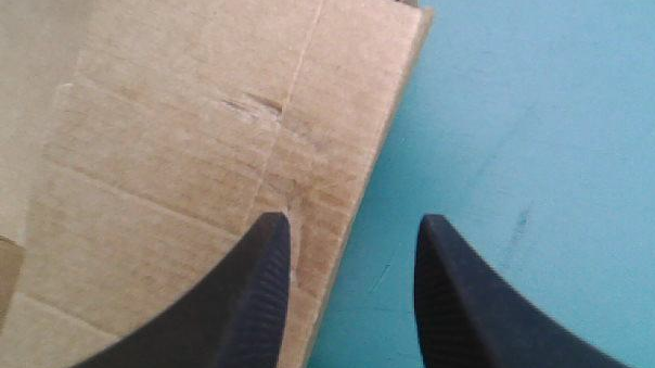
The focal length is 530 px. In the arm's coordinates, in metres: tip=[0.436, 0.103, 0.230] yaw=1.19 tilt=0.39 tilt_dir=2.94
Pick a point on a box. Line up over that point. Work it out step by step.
Box: pixel (210, 47)
Going straight down, the gripper lands at: (357, 229)
Gap right in the picture ≈ -0.043 m
Gap up in the picture ≈ 0.051 m
Picture right, in the arm's axes = (cos(yaw), sin(yaw)) = (cos(1.19), sin(1.19)) = (0.372, 0.928)
Picture up, in the arm's axes = (-sin(yaw), cos(yaw)) = (-0.928, 0.372)
Move = gap right · picture right + gap up · picture up = -0.043 · (0.372, 0.928) + 0.051 · (-0.928, 0.372) = (-0.063, -0.021) m
Target = tip + move = (0.436, 0.103) + (-0.063, -0.021) = (0.373, 0.082) m
Length of the move = √((-0.063)² + (-0.021)²) = 0.066 m
Lined up before the move (within 0.02 m)? 0.066 ≥ 0.02, so no
